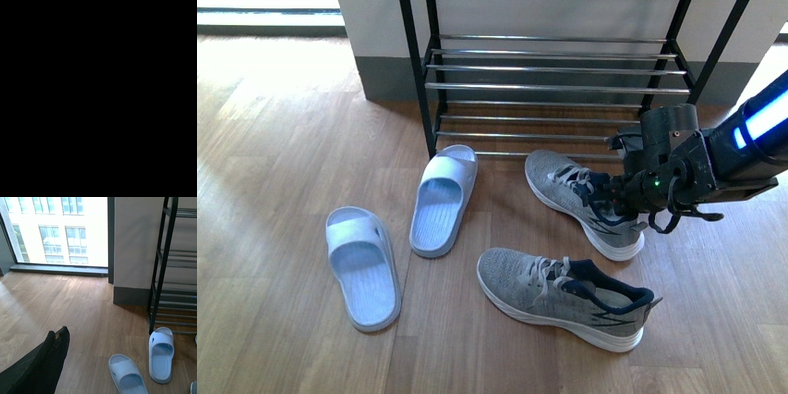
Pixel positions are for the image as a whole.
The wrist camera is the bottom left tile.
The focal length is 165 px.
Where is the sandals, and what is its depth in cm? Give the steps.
Location: (126, 377)
Endpoints: (114, 381), (139, 371)
Size in the image = √((139 − 114)² + (381 − 371)²) = 27 px
True size ≈ 9.5 cm
Depth = focal length × true size / size in the image = 165 × 9.5 / 27 = 58.1 cm
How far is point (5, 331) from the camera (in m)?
0.769
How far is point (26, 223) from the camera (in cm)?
134.0
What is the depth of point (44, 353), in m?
0.073
